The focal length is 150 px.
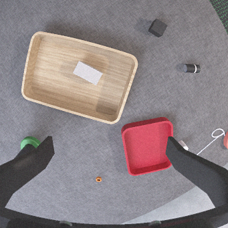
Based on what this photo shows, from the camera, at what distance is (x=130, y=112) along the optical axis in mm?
469

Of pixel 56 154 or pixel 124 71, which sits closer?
pixel 124 71

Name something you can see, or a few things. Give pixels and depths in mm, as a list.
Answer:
- tray (146, 145): 509 mm
- battery (191, 68): 402 mm
- block (87, 72): 384 mm
- cube (157, 28): 353 mm
- bin (71, 89): 436 mm

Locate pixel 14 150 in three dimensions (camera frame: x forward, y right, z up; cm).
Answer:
(50.9, -38.9, -14.9)

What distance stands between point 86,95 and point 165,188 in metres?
0.509

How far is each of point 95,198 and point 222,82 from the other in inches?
26.94

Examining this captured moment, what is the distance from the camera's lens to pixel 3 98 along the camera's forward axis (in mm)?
438

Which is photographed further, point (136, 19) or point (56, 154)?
point (56, 154)

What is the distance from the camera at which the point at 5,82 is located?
419 mm

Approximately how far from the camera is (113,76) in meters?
0.427

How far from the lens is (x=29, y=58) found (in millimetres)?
355

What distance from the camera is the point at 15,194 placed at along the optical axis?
0.602m

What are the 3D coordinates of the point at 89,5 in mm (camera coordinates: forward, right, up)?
(355, -70, 308)

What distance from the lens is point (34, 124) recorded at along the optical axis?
1.551 ft

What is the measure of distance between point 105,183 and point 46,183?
0.830 feet

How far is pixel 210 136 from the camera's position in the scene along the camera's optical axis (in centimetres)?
51.6

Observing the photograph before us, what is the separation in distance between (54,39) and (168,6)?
1.149ft
